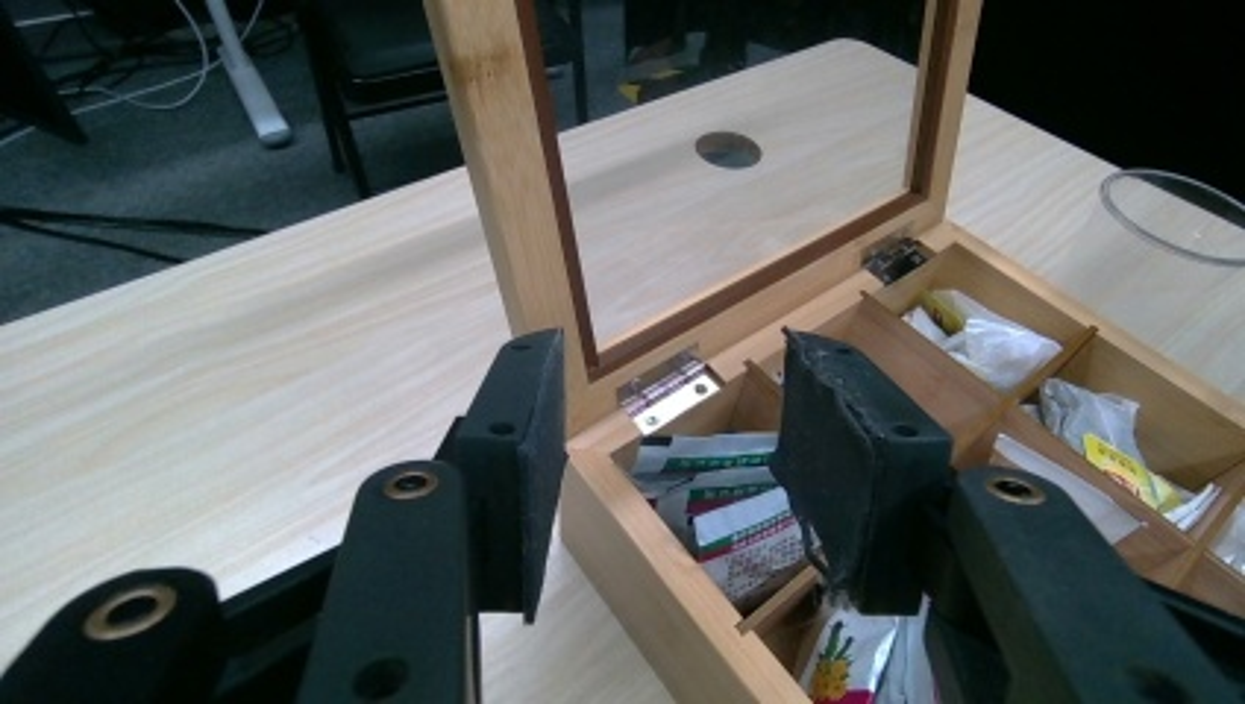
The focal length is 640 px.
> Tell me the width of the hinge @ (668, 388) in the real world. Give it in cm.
1.7
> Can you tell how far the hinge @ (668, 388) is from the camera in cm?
23.3
